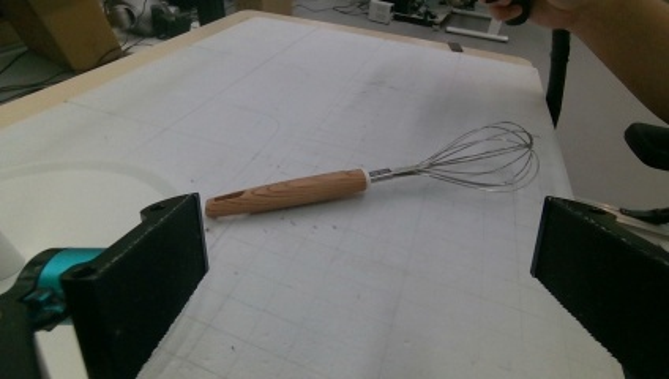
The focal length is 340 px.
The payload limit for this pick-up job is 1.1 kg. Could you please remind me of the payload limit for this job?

1.1 kg

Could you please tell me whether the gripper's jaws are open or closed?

The gripper's jaws are open.

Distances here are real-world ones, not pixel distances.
What is the distance between pixel 245,112 and pixel 371,330, measured point to point? Roughly is fine. Don't use digits.

twenty-eight centimetres

Is the whisk at 287,190 farther from the camera than pixel 371,330? Write 1 for yes and 0 for no.

1

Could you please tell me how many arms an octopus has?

An octopus has eight arms.

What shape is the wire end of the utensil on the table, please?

It is a rounded balloon or teardrop shape formed by looped wires.

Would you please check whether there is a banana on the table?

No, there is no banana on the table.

Is the separation between pixel 349,166 and the camera under 60 centimetres? Write 1 for yes and 0 for no.

1

